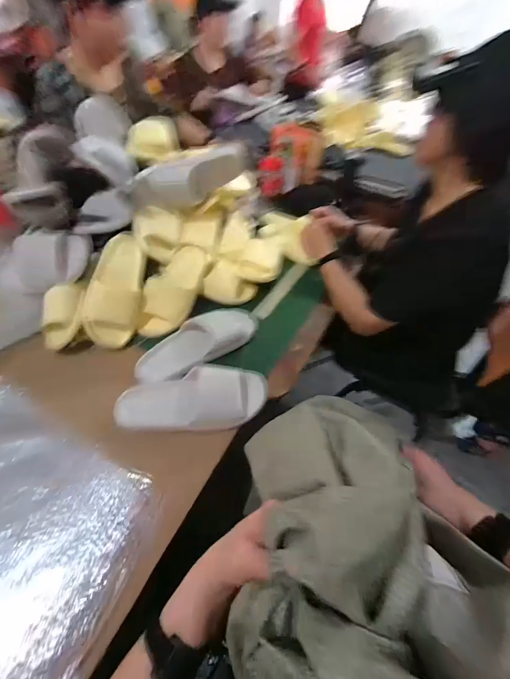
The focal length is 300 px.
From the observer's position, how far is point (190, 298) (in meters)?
0.726

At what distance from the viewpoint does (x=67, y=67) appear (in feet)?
3.396

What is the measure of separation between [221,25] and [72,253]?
191.4 cm

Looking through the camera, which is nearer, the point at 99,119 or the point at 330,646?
the point at 330,646

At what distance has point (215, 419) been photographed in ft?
1.889

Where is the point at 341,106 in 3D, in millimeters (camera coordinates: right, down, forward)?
(627, -1702, 2156)

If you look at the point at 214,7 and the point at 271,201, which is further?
the point at 214,7

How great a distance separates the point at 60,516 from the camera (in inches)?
17.04

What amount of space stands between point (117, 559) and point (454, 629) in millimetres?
407

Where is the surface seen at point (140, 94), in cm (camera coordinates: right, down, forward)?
(-47.3, -101.3, 122.2)

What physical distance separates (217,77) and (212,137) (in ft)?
2.808

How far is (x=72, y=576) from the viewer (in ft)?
1.299

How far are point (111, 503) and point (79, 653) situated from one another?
15.8 centimetres

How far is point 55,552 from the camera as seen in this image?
41.0 centimetres

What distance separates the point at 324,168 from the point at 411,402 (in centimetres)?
102.6

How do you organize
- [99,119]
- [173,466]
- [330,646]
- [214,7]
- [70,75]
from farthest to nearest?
[214,7], [70,75], [99,119], [173,466], [330,646]

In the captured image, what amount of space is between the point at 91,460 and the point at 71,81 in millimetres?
1293

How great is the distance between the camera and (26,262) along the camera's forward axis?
0.670 m

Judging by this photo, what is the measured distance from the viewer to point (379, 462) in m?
0.305

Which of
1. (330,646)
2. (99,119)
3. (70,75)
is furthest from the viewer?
(70,75)

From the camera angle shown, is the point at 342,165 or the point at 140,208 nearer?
the point at 140,208

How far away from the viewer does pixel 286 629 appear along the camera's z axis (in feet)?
0.685

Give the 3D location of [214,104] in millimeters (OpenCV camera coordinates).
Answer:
(-206, -1200, 1511)
